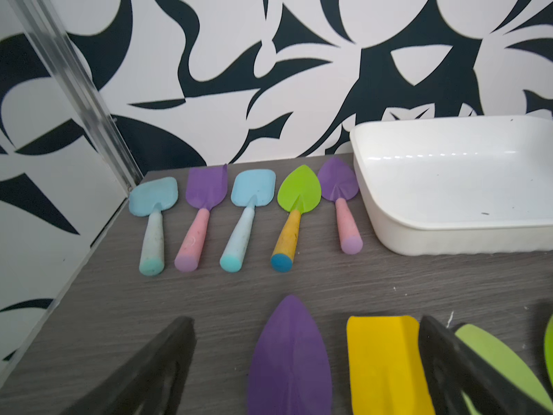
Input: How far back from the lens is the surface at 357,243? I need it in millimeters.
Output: 262 millimeters
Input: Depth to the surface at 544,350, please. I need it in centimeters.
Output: 18.7 centimeters
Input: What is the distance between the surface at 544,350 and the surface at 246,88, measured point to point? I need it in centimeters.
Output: 50.5 centimeters
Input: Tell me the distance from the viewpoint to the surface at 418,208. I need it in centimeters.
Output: 32.4 centimeters
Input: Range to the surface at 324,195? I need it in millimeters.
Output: 376 millimeters
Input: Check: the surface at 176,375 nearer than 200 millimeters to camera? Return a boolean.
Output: true
